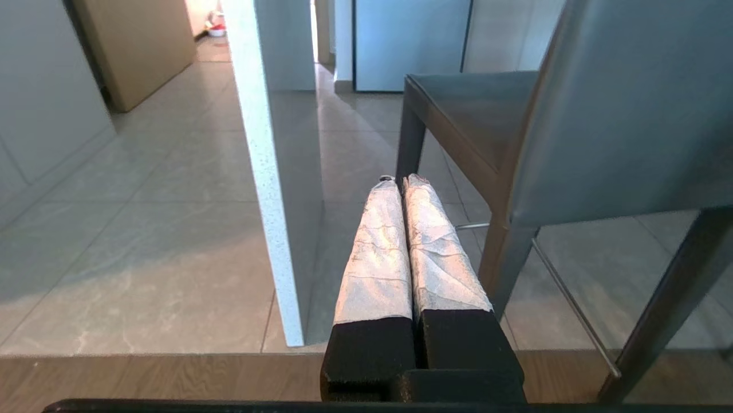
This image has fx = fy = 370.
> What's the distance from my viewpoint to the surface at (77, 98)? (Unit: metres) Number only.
1.448
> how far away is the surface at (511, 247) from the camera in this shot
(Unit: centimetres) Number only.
42.0
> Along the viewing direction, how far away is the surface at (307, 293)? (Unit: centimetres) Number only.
90.4
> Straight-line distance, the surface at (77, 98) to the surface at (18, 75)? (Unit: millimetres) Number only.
252
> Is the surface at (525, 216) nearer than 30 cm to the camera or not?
no
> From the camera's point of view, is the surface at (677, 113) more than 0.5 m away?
no
